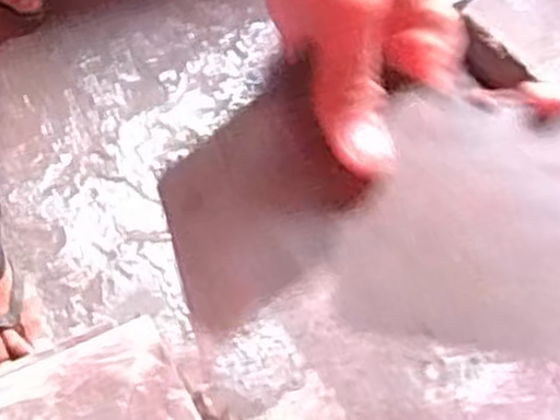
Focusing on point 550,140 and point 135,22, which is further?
point 135,22

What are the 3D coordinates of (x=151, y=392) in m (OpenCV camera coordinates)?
(-0.094, 0.131, 0.647)

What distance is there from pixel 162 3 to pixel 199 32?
8.5 centimetres

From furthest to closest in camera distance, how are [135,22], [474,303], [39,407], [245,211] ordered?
[135,22] → [39,407] → [245,211] → [474,303]

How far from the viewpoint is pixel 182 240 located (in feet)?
1.264

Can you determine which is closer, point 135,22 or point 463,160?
point 463,160

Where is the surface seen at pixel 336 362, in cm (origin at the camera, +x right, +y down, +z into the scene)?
(5.7, 17.1, 106.8)

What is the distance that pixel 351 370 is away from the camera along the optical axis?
42.09 inches

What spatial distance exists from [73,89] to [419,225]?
964mm

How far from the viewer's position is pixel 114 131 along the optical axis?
1203 mm

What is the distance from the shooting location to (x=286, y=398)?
1044mm

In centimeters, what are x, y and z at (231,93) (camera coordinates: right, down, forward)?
(-7.1, -16.7, 127.0)

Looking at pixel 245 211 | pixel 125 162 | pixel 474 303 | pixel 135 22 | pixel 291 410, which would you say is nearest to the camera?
pixel 474 303

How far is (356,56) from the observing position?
35.0 centimetres

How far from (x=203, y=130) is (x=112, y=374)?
0.625 metres

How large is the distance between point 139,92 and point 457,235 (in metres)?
0.957

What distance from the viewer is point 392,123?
363 mm

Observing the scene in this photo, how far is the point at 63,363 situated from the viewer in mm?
654

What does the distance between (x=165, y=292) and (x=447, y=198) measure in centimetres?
77.0

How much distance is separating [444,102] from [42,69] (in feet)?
3.228

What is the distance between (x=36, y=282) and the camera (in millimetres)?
1059

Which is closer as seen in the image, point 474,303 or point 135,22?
point 474,303

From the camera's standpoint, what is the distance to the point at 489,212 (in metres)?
0.338
